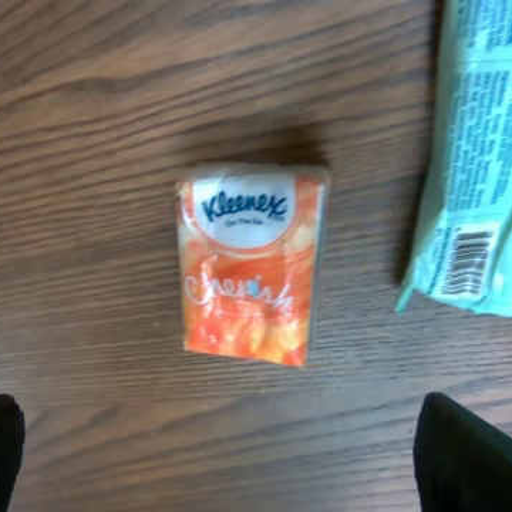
> For an observer opposite the camera and looking at it, does the barcode appear to the left of the orange kleenex pack?
a. no
b. yes
b. yes
> Swinging the camera left or right would put the barcode farther from the centre of view. Which is it?
a. left
b. right
a. left
